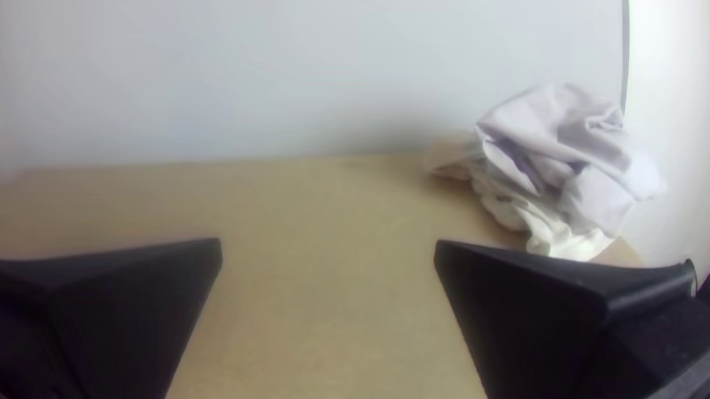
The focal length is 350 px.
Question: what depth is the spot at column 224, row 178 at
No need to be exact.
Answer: 52 cm

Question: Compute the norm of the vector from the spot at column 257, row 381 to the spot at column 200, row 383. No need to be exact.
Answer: 4 cm

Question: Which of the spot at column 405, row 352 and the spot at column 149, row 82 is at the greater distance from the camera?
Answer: The spot at column 149, row 82

